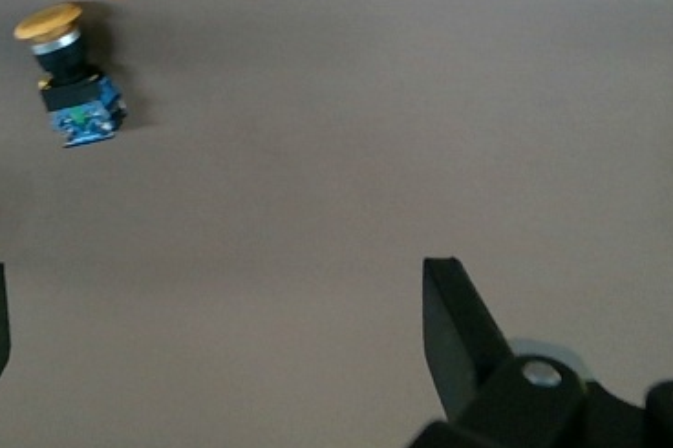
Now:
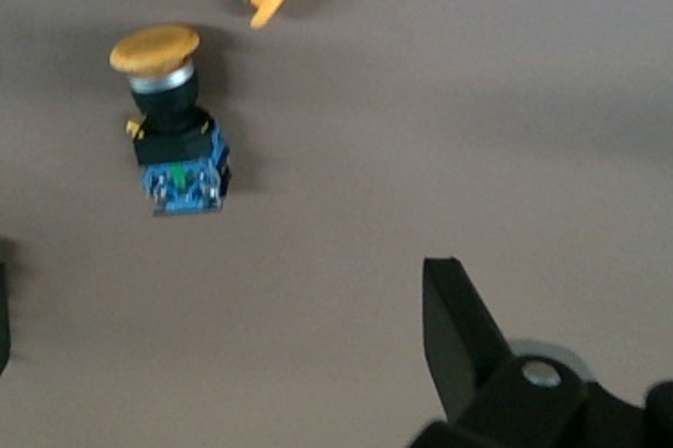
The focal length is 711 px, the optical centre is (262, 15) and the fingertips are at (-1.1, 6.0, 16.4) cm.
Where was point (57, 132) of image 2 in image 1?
out of view
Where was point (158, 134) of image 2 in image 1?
[59, 86]
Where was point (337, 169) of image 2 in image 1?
[204, 100]
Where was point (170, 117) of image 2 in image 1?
[65, 71]
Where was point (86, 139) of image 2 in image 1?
[14, 99]
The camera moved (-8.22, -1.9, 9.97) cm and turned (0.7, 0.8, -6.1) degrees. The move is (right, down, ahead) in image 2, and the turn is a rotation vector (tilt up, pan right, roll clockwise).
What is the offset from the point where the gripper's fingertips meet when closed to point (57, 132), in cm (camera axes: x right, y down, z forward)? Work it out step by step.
Match in image 1: out of view, so can't triangulate
Estimated depth ≈ 34.4 cm
Right of the camera = (x − centre x) × depth ÷ focal length = (57 − 262) × 34.4 ÷ 711 = -9.9 cm
Down from the camera = (y − centre y) × depth ÷ focal length = (132 − 15) × 34.4 ÷ 711 = 5.7 cm
From the fingertips = (right, down, depth) − fingertips = (-9.9, 5.7, 34.4) − (-1.1, 6.0, 16.4) = (-8.8, -0.3, 18.0) cm
Would the fingertips close on that exact spot? no
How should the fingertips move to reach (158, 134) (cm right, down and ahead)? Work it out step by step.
Match in image 1: (59, 86)
Lens distortion: small
With the camera's turn undone = (59, 86) rotated by (-0.7, -0.8, 6.1) degrees = (41, 72)
Shift in x = 41 − 158 = -117 px
Pixels from centre = 41 − 262 = -221 px
Depth = (focal length × move right − pixels from centre × move ahead) ÷ shift = (711 × (-8.22) − (-221) × 9.97) ÷ (-117) = (-5844.42 − (-2203.37)) ÷ (-117) = -3641.05 ÷ (-117) = 31.1 cm
Right of the camera = (x − centre x) × depth ÷ focal length = (158 − 262) × 31.1 ÷ 711 = -4.5 cm
Down from the camera = (y − centre y) × depth ÷ focal length = (134 − 15) × 31.1 ÷ 711 = 5.2 cm
From the fingertips = (right, down, depth) − fingertips = (-4.5, 5.2, 31.1) − (-1.1, 6.0, 16.4) = (-3.4, -0.8, 14.7) cm
Would the fingertips close on that exact spot? no
